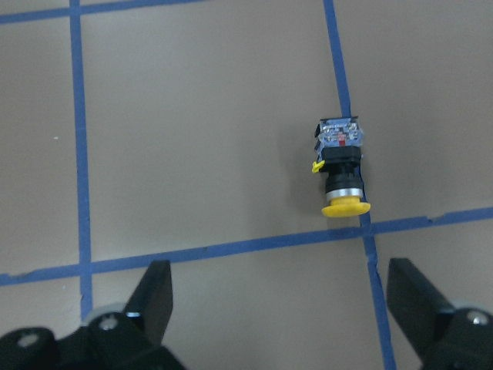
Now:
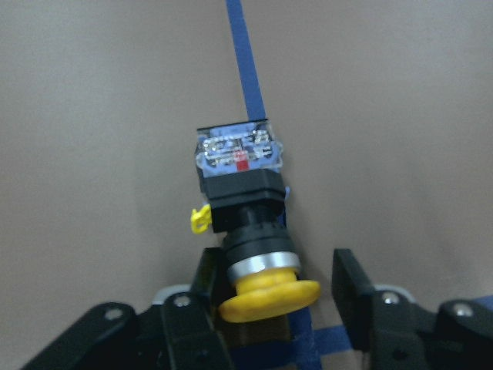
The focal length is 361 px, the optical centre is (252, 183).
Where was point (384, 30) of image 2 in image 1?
[430, 33]
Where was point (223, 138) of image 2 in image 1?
[334, 126]
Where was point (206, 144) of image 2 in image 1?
[324, 129]
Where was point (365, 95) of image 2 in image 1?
[412, 86]
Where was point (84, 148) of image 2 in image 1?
[246, 123]
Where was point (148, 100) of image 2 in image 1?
[278, 92]
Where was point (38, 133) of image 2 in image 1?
[219, 114]
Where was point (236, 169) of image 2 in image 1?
[339, 145]
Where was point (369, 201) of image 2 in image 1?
[406, 156]
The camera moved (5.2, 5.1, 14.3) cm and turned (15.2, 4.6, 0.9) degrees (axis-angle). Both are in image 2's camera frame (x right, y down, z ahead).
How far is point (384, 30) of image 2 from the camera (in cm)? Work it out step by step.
Same point in image 1: (430, 33)
Lens distortion: small
Without the rotation = (430, 33) rotated by (-15.2, -4.6, -0.9) degrees = (383, 137)
Parallax in y = 137 - 30 = 107 px
Pixels from centre = 137 - 183 = -46 px
Depth = (focal length × move down - pixels from centre × move ahead) / parallax = (361 × 5.1 - (-46) × 14.3) / 107 = (1841.1 - (-657.8)) / 107 = 2498.9 / 107 = 23.4 cm
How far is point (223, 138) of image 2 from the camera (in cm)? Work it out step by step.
Same point in image 1: (334, 126)
Lens distortion: small
Without the rotation = (334, 126) rotated by (-15.2, -4.6, -0.9) degrees = (303, 222)
Parallax in y = 222 - 138 = 84 px
Pixels from centre = 222 - 183 = 39 px
Depth = (focal length × move down - pixels from centre × move ahead) / parallax = (361 × 5.1 - 39 × 14.3) / 84 = (1841.1 - 557.7) / 84 = 1283.4 / 84 = 15.3 cm
